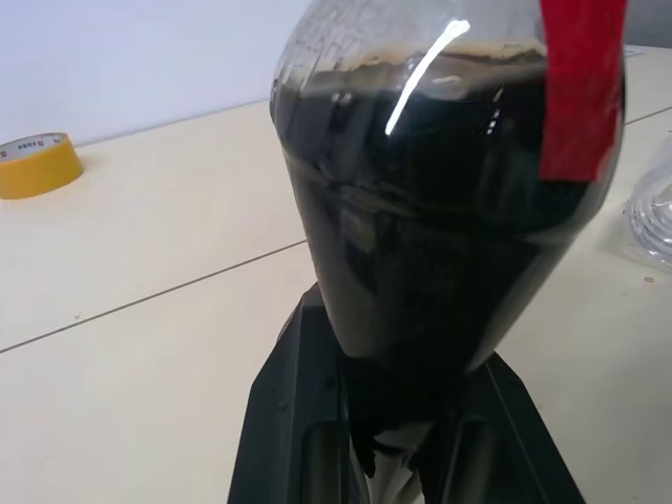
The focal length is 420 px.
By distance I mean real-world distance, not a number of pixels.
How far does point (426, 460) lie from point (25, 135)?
0.613m

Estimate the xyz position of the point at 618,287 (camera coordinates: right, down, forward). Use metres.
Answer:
(0.151, 0.017, 0.218)

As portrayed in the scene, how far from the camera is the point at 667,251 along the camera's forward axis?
0.750 feet

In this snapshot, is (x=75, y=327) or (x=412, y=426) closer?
(x=412, y=426)

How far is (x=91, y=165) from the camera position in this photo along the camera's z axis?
46.9 cm

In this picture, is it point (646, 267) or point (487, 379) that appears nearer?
point (487, 379)

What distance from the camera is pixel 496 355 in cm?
7.2

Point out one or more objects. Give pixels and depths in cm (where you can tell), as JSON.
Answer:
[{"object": "red label strip", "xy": [581, 90], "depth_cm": 5.2}, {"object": "drink", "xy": [441, 263]}]

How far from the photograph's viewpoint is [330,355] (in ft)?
0.215

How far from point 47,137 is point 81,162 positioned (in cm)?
4.1

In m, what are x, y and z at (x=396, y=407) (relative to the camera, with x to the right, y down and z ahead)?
(0.010, 0.024, 0.065)

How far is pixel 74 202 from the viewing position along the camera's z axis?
0.392 m

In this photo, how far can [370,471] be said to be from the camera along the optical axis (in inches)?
2.87

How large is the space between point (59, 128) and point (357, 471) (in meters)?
0.603

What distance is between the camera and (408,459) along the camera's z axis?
72 mm

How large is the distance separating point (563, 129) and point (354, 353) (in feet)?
0.137

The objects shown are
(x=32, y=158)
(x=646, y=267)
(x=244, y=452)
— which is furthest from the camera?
(x=32, y=158)

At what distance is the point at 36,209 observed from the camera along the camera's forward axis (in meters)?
0.388
